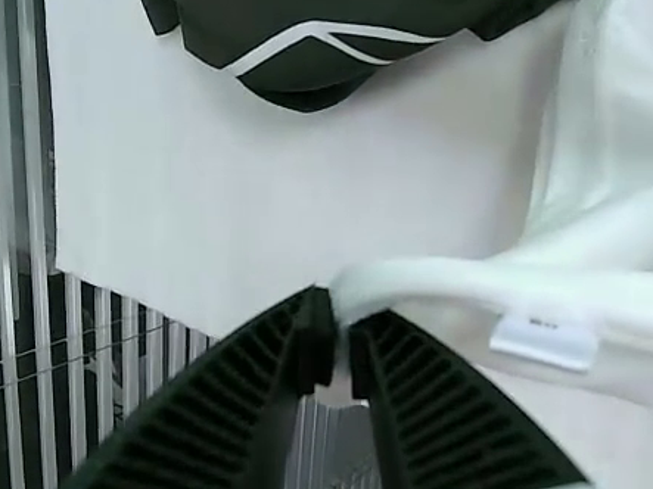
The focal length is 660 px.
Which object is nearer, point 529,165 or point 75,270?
point 529,165

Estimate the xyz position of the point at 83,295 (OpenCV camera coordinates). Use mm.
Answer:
(-166, 35, 473)

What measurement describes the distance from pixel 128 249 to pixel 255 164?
111 millimetres

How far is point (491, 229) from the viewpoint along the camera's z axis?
23.5 centimetres

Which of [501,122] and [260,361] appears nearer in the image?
[260,361]

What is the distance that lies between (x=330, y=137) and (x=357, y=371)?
0.163m

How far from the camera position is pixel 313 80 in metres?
0.232

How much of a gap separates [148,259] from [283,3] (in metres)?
0.190

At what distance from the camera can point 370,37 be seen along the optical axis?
207 millimetres

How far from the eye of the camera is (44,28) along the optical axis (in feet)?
1.278

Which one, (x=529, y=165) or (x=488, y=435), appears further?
(x=529, y=165)

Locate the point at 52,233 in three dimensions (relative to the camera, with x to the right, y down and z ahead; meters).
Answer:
(-0.171, -0.007, 0.431)

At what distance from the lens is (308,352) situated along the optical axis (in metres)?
0.121

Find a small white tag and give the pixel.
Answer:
(541, 343)

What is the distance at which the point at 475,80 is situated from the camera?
0.227 meters

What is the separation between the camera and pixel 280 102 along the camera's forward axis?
26.1cm

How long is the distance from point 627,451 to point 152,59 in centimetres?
26.6

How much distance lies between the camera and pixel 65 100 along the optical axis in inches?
14.85
